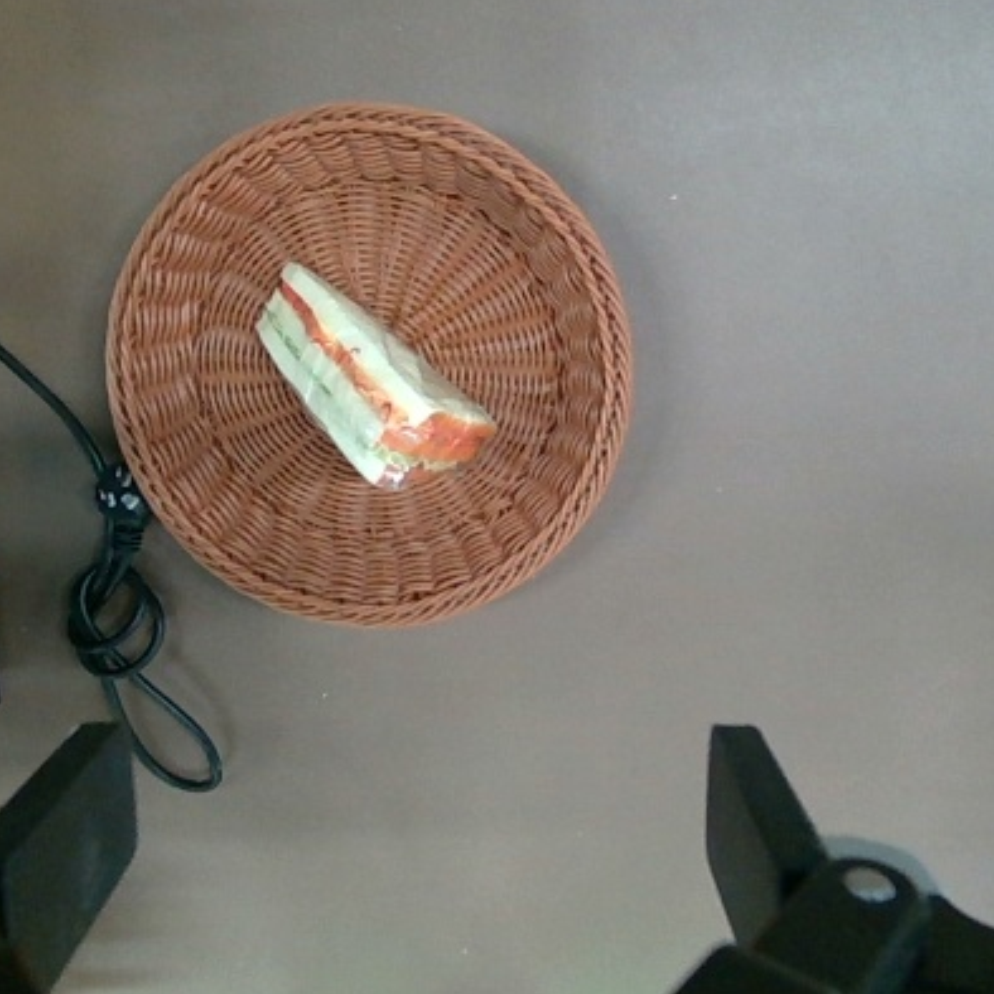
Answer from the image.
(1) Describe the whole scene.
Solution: A round woven basket sits on a plain grey-brown surface with a wedge-shaped sandwich inside it. A looped black cable lies to the left of the basket. Two dark gripper fingers reach in from the bottom corners of the photo.
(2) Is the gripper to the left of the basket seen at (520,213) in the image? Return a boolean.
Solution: True
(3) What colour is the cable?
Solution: Black
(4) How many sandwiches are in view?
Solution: One sandwich
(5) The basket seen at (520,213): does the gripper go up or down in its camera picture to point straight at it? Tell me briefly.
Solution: Up, in the camera frame.
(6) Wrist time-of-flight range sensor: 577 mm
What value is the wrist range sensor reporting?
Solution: 577 mm
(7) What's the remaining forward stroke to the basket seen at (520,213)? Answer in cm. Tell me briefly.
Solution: About 40.0 centimetres along the axis.
